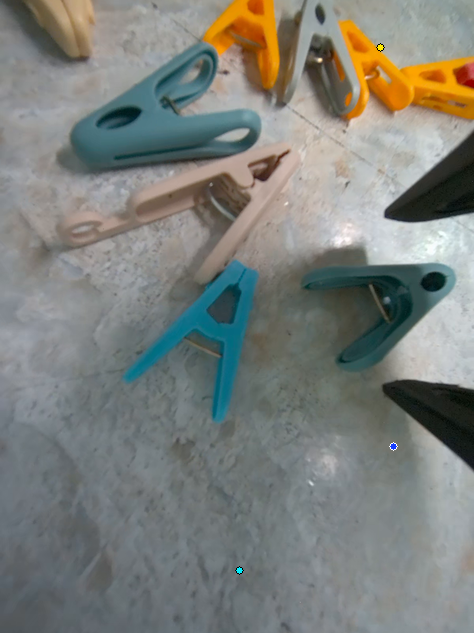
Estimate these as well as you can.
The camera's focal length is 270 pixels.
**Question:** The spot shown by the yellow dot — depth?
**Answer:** 126 millimeters.

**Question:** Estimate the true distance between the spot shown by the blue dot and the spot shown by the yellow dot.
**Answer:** 186 millimeters.

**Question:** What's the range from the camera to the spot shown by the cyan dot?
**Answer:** 80 millimeters.

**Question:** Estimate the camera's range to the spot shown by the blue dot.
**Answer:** 96 millimeters.

